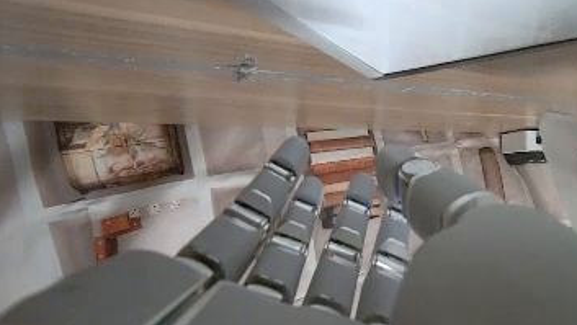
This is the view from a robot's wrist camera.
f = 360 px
* **camera proximity the spot at (22, 26) vs the spot at (183, 159):** the spot at (22, 26)
* **distance camera to the spot at (159, 154):** 56.7 centimeters
* **nearer the camera, the spot at (172, 133) or the spot at (185, 92):** the spot at (185, 92)
* **camera-to-spot at (180, 242) distance:** 56.1 centimeters
* **direct distance the spot at (183, 159)–the spot at (159, 154):** 3.1 centimeters
* **lens-to-spot at (347, 18) distance:** 22.1 centimeters
